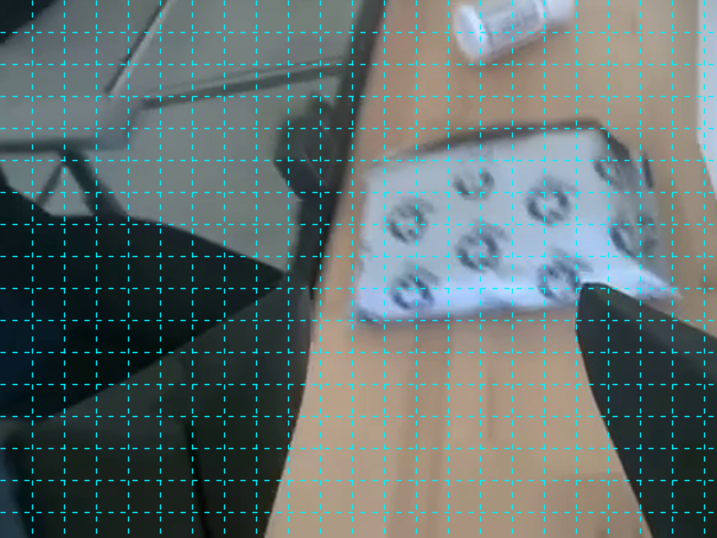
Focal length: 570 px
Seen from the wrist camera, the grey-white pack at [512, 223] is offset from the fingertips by 58 mm right.
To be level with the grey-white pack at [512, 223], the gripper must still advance 209 mm.
